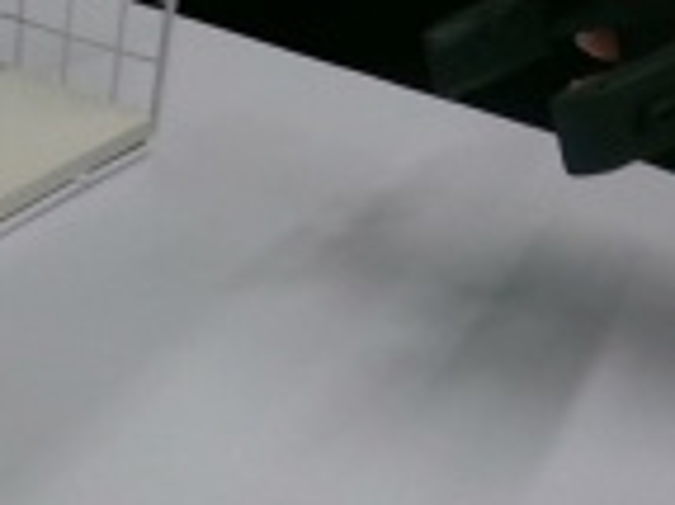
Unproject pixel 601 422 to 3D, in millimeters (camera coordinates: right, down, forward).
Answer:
(79, 53, 336)

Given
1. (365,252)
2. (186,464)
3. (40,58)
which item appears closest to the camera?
(186,464)

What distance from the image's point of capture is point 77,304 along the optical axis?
0.322m

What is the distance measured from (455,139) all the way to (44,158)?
226mm

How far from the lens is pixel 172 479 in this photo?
0.861 feet

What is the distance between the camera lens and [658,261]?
45.1cm

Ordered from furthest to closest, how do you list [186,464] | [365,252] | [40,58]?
[40,58], [365,252], [186,464]

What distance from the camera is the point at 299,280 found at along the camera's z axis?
371 mm

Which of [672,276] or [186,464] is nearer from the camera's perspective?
[186,464]

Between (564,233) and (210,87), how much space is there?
0.186 m

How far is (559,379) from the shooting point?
352 mm

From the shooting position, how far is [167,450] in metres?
0.272

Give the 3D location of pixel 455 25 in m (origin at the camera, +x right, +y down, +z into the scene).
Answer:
(0.036, -0.074, 0.357)

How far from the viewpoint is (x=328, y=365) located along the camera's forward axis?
32.7 cm

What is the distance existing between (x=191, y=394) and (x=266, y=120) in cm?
22.8

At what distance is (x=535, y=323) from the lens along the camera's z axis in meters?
0.383

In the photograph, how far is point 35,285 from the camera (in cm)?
32.7

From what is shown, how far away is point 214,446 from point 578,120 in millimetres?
127

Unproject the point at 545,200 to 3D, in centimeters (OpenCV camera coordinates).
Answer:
(8.8, -2.2, 48.4)

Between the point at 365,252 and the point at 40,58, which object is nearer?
the point at 365,252

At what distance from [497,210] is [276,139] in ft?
0.337
